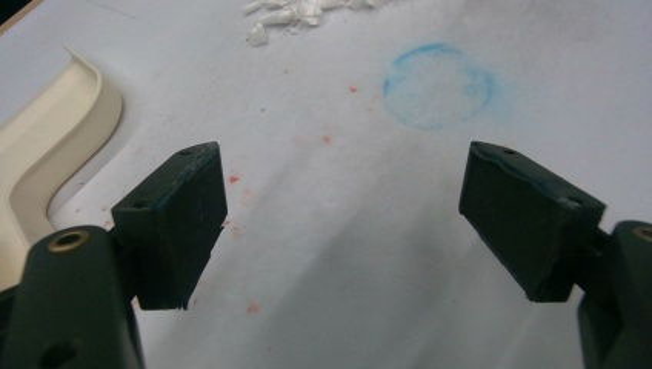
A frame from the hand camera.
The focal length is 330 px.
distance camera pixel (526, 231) 8cm
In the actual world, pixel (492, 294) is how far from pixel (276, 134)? 11cm
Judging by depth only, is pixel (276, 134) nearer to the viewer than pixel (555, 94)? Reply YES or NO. NO
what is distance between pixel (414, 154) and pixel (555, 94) 6cm
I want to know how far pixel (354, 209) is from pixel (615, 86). 11cm
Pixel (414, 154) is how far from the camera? 13cm
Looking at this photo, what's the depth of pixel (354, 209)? 13cm
